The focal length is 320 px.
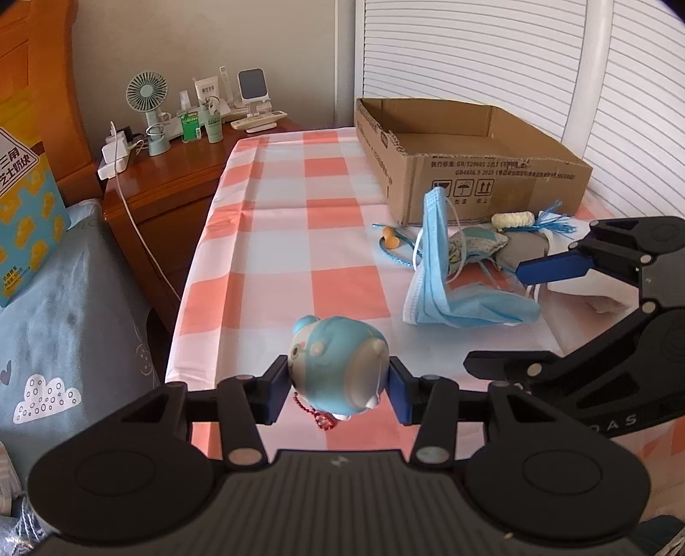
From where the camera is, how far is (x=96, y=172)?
0.54 metres

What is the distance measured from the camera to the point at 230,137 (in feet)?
2.14

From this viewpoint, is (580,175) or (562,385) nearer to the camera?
(562,385)

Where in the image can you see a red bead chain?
[323, 417]

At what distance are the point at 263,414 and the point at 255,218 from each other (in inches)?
9.78

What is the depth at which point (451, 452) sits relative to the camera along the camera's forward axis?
6.0cm

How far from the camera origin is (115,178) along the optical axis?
1.803 ft

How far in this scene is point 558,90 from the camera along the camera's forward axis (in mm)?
412

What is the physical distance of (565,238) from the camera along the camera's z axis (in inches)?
10.25

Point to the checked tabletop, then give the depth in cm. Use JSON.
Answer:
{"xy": [300, 240], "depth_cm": 29.0}

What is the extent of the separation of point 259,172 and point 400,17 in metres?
0.71

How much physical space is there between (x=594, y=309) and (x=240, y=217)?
36.0 cm

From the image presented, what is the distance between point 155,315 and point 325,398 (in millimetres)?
749

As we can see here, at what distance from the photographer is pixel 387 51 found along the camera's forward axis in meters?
0.75

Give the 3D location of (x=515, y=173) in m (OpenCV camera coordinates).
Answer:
(0.177, -0.114, 0.266)

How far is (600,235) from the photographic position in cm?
15.4

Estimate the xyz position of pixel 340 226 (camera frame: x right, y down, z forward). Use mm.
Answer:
(2, -59, 305)

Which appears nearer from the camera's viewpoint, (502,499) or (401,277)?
(502,499)

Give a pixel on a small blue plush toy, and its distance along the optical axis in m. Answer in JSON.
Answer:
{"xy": [338, 370], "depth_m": 0.122}

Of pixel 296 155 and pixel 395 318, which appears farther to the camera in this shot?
pixel 296 155
